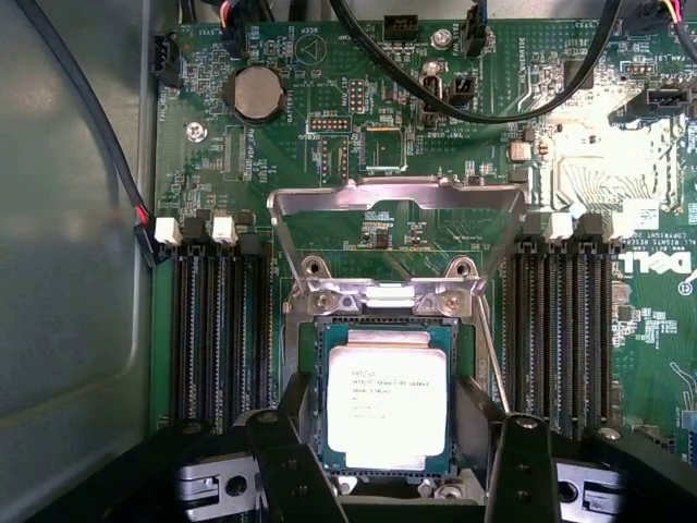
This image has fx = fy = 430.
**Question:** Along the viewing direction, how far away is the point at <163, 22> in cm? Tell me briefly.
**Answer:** The camera is 16.9 cm from the point at <163, 22>.

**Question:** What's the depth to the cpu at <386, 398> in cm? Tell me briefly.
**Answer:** It's about 15.3 cm away.

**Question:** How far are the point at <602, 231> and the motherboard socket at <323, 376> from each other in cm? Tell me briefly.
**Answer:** Just about 10.8 cm.

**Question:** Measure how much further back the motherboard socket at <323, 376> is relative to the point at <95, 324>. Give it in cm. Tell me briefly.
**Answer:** The motherboard socket at <323, 376> sits 2.1 cm further back.

